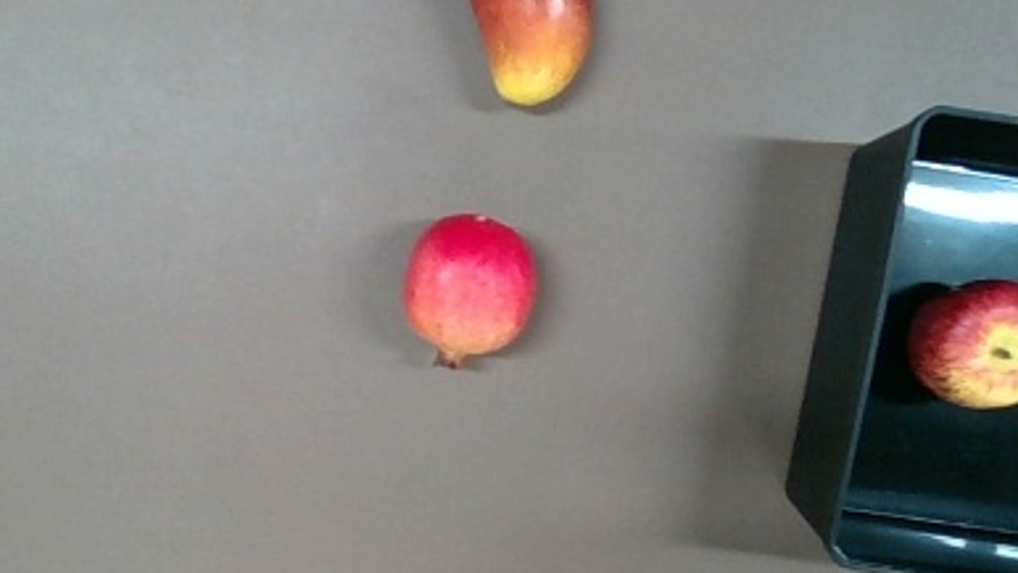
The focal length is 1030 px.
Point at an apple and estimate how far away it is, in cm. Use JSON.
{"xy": [985, 344], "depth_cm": 56.0}
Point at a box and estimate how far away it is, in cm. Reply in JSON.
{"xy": [913, 484], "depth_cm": 63.9}
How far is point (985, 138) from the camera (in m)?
0.552
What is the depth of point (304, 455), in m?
0.642
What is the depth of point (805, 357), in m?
0.630
